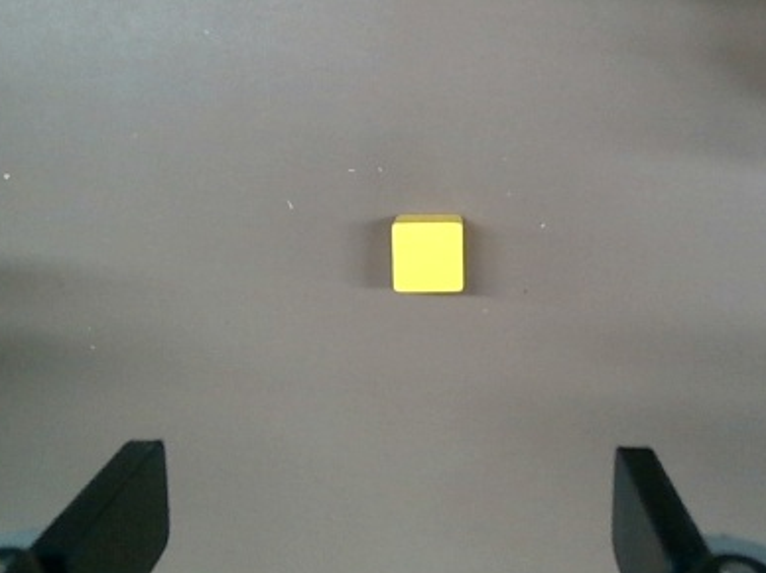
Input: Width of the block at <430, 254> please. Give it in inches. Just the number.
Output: 2.1
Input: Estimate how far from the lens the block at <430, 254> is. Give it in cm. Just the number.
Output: 53.8
